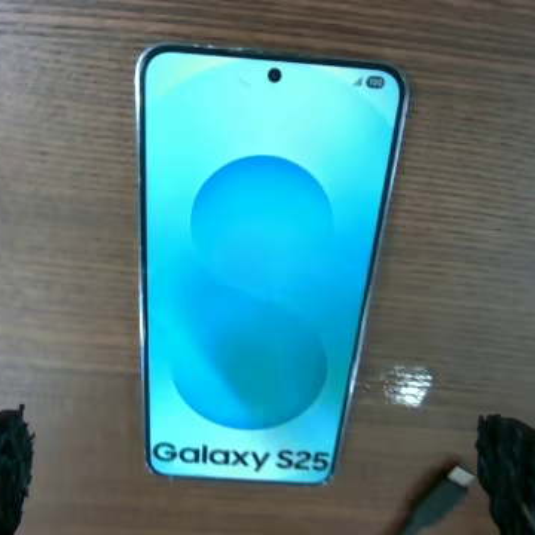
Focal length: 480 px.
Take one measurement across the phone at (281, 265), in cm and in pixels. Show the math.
Real span ≈ 7.0 cm
Edges: (140, 258), (372, 271)
Span in pixels = √((372 − 140)² + (271 − 258)²) = 232 px
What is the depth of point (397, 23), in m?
0.130
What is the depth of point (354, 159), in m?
0.134
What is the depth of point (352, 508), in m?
0.202
